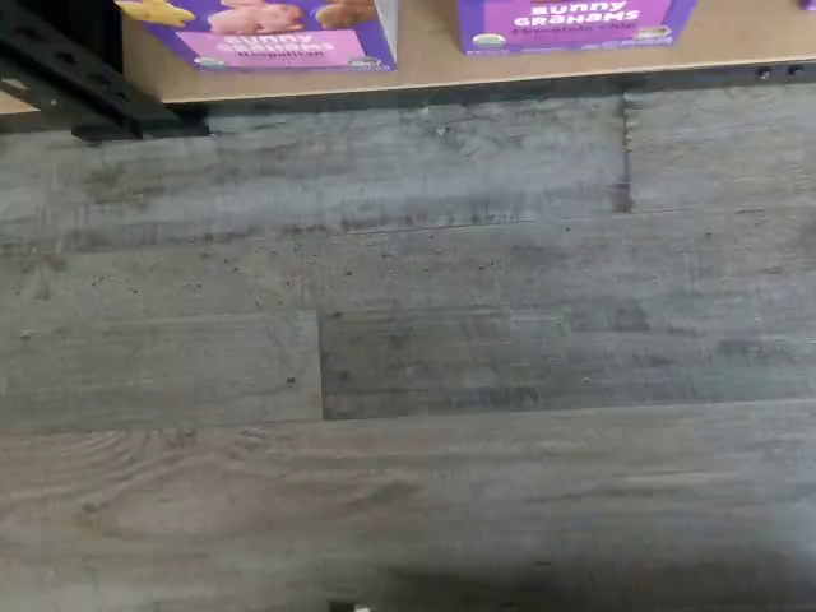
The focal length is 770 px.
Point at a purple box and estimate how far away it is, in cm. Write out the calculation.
Pixel: (497, 26)
Edges: (460, 27), (682, 27)
Size in pixels = 682 - 460 = 222 px
Physical size: about 13.6 cm
Depth = focal length * physical size / size in pixels = 770 * 13.6 / 222 = 47.2 cm
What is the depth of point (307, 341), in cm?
59.2
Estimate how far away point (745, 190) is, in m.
0.562
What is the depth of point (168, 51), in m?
0.535
